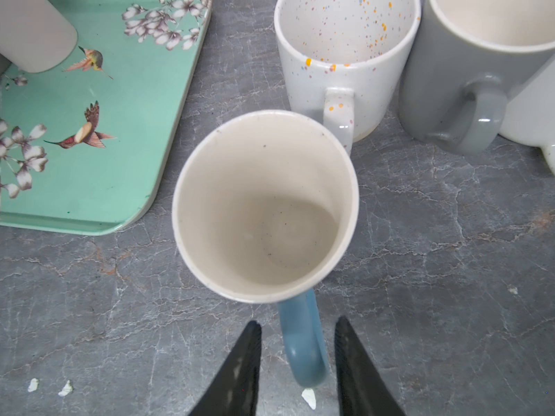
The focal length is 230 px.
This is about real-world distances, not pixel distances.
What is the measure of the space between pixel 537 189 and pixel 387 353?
0.173 m

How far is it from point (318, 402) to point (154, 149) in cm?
25.2

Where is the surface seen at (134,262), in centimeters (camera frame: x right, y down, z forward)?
(-12.5, 4.5, 22.2)

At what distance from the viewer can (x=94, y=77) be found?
0.965 feet

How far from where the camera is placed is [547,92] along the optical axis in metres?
0.142

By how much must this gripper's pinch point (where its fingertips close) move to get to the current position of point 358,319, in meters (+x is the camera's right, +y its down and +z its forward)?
(0.054, 0.031, 0.079)

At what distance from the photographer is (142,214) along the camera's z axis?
0.222 meters

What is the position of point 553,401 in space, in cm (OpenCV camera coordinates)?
(17.6, 11.6, 14.0)

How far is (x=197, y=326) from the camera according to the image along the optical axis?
0.643ft

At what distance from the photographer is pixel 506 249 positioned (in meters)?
0.167

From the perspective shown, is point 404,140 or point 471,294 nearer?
point 471,294

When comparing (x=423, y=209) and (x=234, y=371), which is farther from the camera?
(x=423, y=209)

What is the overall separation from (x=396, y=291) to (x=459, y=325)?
4.6cm

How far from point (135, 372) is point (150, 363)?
13mm

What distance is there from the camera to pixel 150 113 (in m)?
0.263

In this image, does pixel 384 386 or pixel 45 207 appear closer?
pixel 384 386

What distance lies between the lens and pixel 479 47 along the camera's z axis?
10.7cm

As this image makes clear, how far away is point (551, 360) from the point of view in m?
0.145

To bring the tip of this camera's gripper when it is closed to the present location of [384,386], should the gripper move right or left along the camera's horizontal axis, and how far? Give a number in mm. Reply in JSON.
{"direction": "right", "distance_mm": 25}

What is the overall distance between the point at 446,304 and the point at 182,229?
18.5cm

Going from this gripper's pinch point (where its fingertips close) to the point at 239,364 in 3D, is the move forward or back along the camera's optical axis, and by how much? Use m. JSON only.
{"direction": "back", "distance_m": 0.017}

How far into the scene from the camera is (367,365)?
2.97 inches

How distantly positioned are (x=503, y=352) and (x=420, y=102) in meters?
0.172

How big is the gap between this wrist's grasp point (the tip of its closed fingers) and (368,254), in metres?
0.113

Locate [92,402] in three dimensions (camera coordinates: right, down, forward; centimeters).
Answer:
(-13.8, 13.7, 19.6)

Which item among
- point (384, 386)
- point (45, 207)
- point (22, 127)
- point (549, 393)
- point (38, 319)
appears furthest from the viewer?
point (22, 127)

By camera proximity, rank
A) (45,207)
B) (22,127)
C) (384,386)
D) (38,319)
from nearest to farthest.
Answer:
(384,386) < (38,319) < (45,207) < (22,127)
